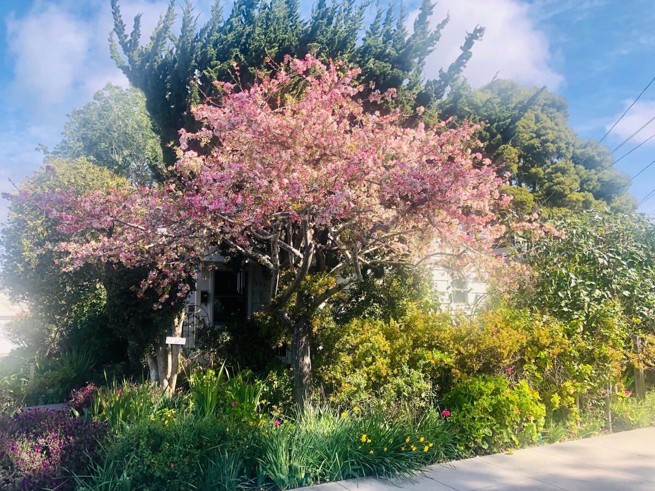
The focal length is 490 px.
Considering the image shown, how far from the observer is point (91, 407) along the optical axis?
6520mm

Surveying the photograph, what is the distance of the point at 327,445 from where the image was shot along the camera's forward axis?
191 inches

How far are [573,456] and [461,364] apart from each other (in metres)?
1.61

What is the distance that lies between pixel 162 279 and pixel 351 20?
6.01 meters

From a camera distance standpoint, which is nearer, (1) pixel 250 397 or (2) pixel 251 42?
(1) pixel 250 397

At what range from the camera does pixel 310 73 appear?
8258 mm

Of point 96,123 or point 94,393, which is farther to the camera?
point 96,123

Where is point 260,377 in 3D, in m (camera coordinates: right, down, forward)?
(-1.07, 2.10, 7.82)

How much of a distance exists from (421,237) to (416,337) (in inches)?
55.6

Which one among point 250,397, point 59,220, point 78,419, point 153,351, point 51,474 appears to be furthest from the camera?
point 59,220

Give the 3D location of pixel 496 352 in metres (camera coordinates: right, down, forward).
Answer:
(2.19, 1.39, 6.40)

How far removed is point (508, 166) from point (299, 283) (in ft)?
48.0

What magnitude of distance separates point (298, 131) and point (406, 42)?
501 centimetres

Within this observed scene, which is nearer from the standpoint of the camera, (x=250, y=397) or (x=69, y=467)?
(x=69, y=467)

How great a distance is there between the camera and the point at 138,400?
18.9ft

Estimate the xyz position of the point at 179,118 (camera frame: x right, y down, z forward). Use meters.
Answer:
(-2.82, -2.42, 9.39)

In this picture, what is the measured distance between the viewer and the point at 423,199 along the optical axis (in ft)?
18.6

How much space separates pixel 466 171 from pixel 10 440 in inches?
209

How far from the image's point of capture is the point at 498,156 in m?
19.1

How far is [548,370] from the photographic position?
6.91m

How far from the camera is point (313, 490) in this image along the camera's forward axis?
14.2ft

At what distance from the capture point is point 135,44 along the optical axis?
8969mm

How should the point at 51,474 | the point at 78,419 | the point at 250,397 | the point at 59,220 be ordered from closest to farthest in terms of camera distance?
the point at 51,474 → the point at 78,419 → the point at 250,397 → the point at 59,220
